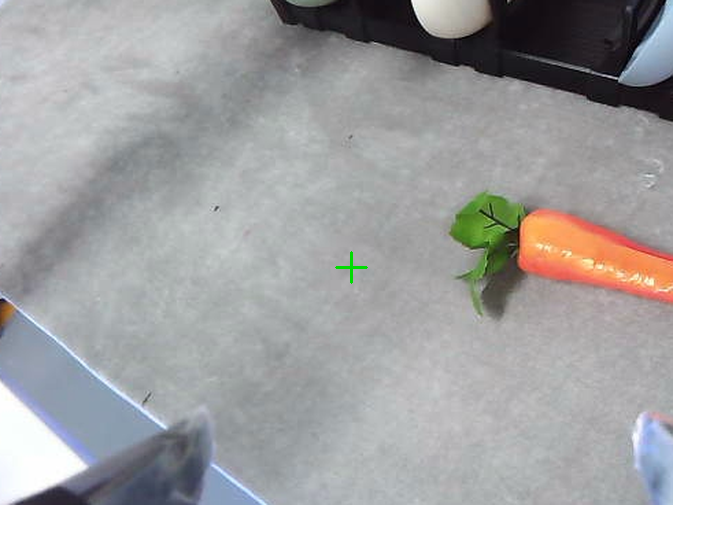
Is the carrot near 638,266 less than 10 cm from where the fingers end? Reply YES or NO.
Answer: NO.
